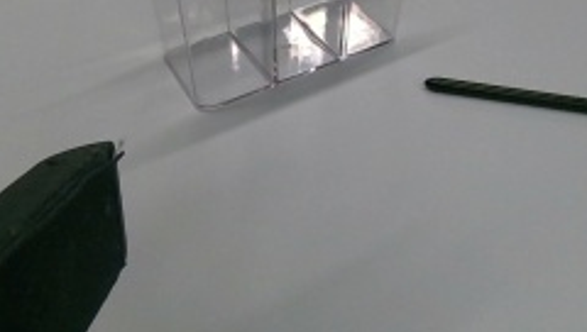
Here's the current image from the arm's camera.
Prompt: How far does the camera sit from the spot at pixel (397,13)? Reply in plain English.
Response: In this image, the depth of the spot at pixel (397,13) is roughly 0.296m.

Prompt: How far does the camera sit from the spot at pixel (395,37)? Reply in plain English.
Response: In this image, the depth of the spot at pixel (395,37) is roughly 0.311m.

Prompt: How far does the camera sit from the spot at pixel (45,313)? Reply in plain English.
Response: In this image, the depth of the spot at pixel (45,313) is roughly 0.072m.

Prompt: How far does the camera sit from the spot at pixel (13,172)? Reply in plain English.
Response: In this image, the depth of the spot at pixel (13,172) is roughly 0.246m.

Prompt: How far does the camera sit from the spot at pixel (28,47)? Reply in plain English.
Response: In this image, the depth of the spot at pixel (28,47) is roughly 0.308m.

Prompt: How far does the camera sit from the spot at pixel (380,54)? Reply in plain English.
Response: In this image, the depth of the spot at pixel (380,54) is roughly 0.303m.

